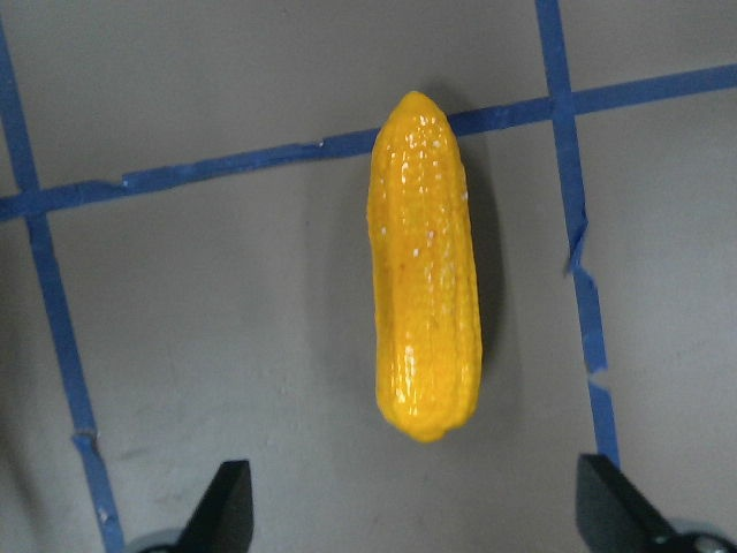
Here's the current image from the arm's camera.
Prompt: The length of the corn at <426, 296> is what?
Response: 0.136 metres

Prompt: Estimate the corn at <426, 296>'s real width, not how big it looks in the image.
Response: 0.038 metres

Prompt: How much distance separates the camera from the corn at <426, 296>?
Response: 0.197 metres

